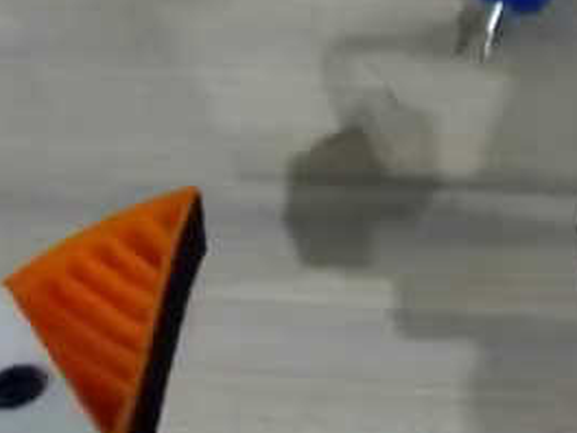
Kindly provide the distance between the point at [119, 158] and the point at [523, 420]. In millimeters, please.

229 mm

Depth to the point at [523, 420], please. In millimeters, please.

381 mm

how far between the point at [322, 346] and the point at [501, 390]
In millimeters, please.

88 mm

From this vantage point, how far off is the point at [420, 36]? In millimeters, please.

352 mm

Depth of the point at [501, 390] from the viewer? In millimeters, please.

380 mm

Camera-to-point at [119, 158] range? In millimeters, please.

382 mm

dist the point at [239, 401] to the point at [420, 36]? In millimeters, please.

195 mm

